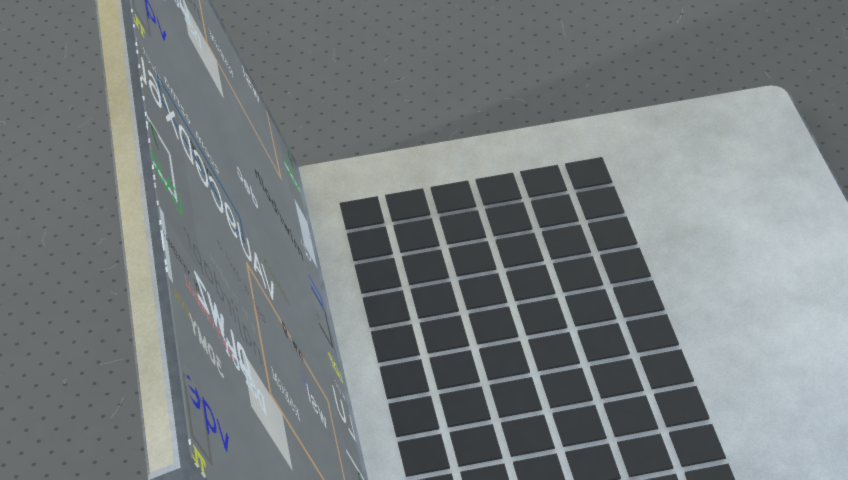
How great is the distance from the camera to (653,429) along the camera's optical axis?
26.49 inches

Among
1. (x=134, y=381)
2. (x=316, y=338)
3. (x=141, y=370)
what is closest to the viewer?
(x=141, y=370)

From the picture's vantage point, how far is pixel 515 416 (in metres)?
0.68

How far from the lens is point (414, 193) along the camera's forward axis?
773 millimetres

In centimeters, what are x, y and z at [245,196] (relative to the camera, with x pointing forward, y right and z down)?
(63.7, -6.0, -1.5)

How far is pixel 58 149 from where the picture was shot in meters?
0.83

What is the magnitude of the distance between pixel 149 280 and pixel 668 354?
11.05 inches

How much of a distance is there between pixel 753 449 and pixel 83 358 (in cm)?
26.0

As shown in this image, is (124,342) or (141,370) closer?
(141,370)

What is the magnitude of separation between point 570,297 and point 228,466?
279mm

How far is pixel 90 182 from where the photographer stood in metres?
0.81

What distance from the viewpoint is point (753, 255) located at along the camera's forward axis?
0.73 meters

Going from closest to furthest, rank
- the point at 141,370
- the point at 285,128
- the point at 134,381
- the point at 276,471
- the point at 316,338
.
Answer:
the point at 141,370, the point at 276,471, the point at 316,338, the point at 134,381, the point at 285,128

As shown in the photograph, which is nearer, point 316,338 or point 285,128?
point 316,338

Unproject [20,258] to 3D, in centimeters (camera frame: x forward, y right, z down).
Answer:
(77.9, -16.7, 0.8)

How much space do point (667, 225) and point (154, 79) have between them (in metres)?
0.26

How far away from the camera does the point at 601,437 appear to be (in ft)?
2.20

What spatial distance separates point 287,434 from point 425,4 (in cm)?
38.0

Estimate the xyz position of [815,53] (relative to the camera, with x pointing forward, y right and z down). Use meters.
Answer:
(0.846, 0.176, -0.084)

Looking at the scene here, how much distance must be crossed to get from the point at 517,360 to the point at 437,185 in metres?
0.11

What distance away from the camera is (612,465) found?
661 mm

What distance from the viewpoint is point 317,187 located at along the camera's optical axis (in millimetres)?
781
